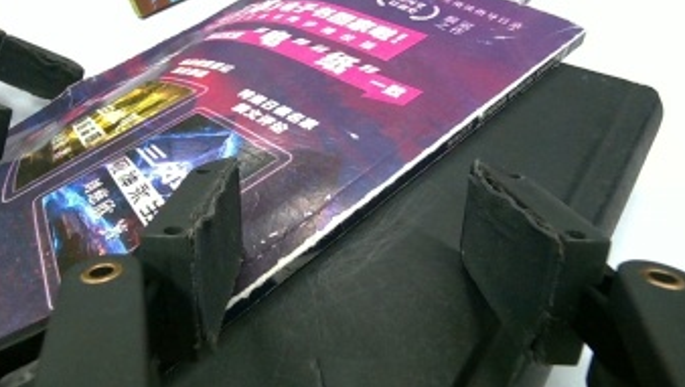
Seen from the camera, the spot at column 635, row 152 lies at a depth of 136 millimetres.
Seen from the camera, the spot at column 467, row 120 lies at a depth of 135 millimetres.
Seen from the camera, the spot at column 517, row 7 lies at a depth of 177 millimetres.
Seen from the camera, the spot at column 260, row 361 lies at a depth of 96 millimetres.
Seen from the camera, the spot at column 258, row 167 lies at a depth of 128 millimetres.
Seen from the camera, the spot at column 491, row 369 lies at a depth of 94 millimetres.
